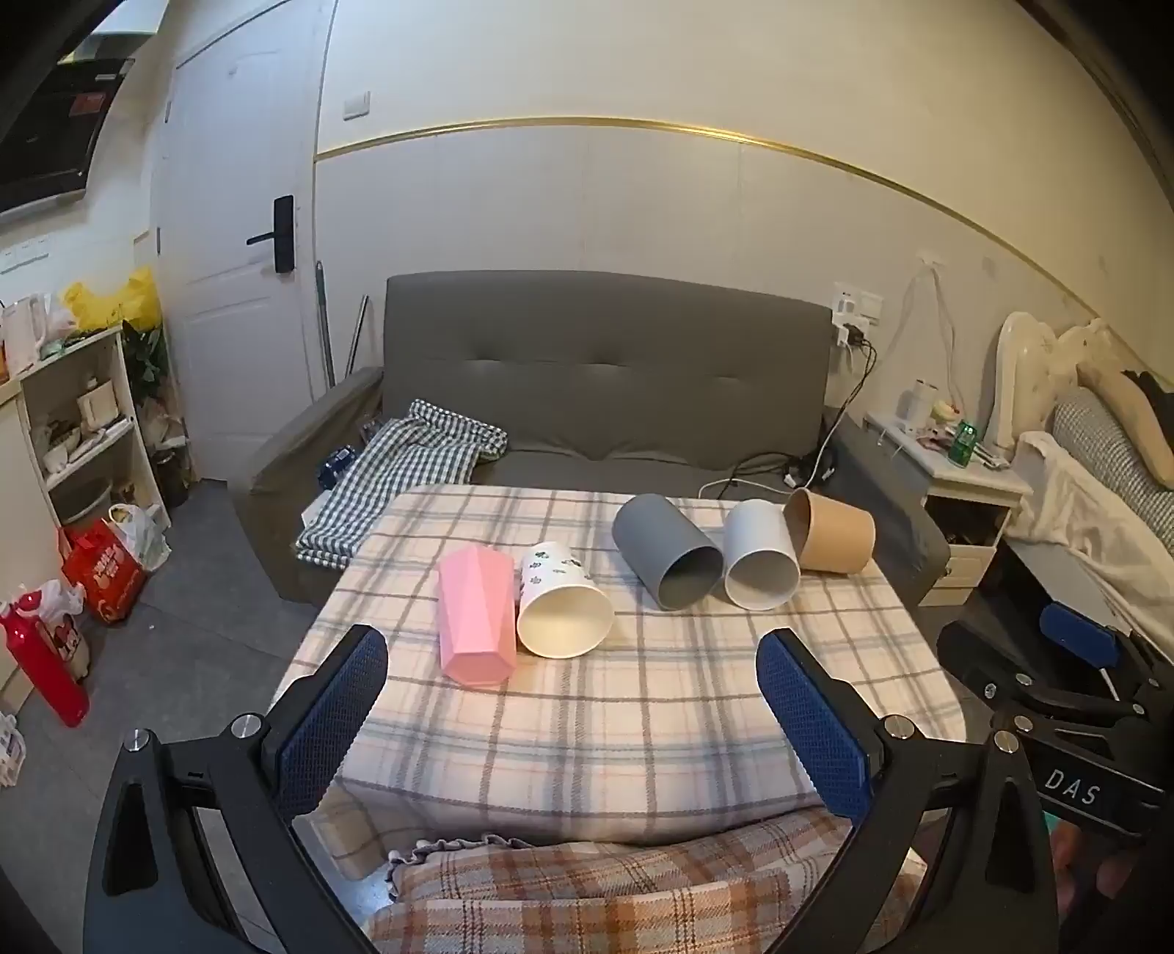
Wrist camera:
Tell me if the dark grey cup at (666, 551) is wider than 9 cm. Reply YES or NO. NO.
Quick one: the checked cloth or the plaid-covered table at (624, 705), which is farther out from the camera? checked cloth
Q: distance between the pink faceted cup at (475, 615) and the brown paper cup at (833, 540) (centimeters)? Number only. 34.6
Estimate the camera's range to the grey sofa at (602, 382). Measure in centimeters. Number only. 105.5
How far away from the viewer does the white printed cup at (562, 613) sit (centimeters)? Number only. 34.9
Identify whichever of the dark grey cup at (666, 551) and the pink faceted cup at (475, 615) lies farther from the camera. dark grey cup
